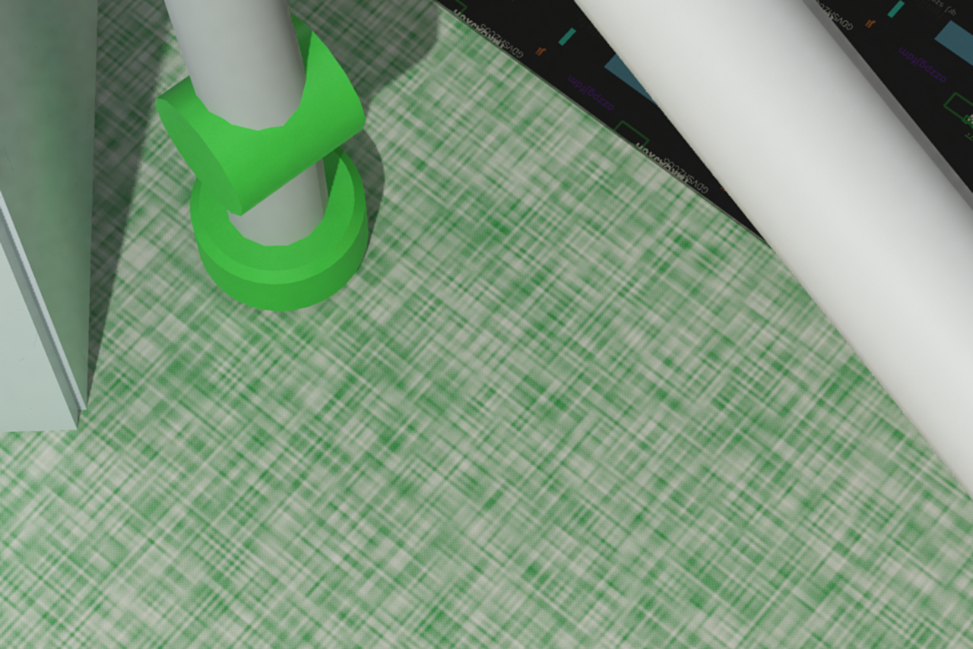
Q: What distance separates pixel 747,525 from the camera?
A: 1.090 m.
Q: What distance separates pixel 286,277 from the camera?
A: 1.097 m.
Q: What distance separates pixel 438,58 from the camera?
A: 1.170 m.
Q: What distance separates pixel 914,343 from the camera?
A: 0.585 m.
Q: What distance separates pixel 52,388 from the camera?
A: 1.067 m.
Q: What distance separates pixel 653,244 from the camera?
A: 1.137 m.
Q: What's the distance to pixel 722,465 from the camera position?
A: 1.100 m.
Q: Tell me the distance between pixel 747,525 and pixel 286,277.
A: 0.204 m.
